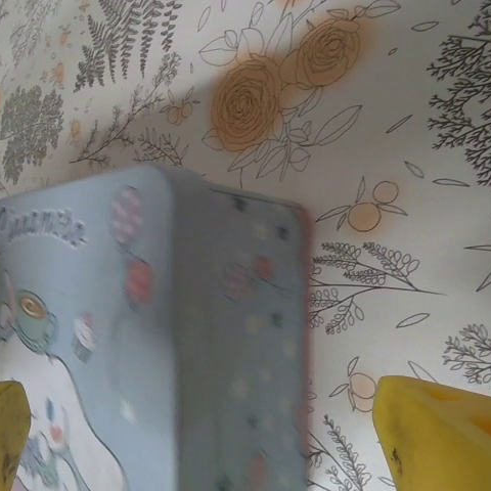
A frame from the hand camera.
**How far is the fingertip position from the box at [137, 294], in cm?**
3.4 centimetres

